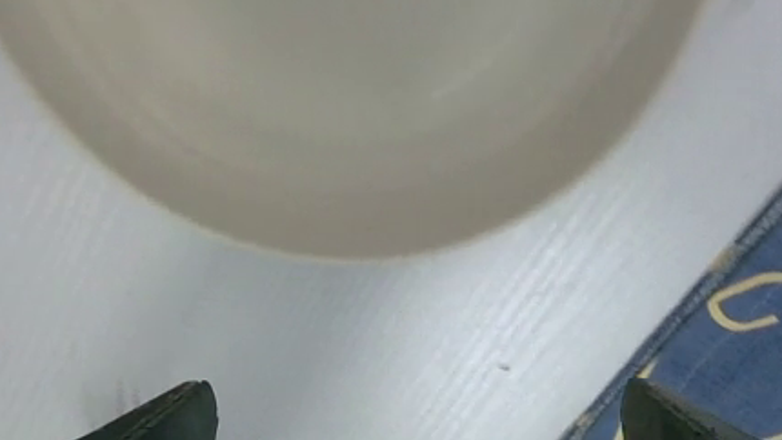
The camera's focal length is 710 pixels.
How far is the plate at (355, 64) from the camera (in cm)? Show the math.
Actual size ≈ 19.7 cm
Edges: (15, 63), (670, 63)
Size in pixels = 670 - 15 = 655 px
Depth = focal length × actual size / size in pixels = 710 × 19.7 / 655 = 21.4 cm
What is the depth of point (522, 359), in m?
0.266
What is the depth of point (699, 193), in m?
0.241
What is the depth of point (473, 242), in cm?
24.3
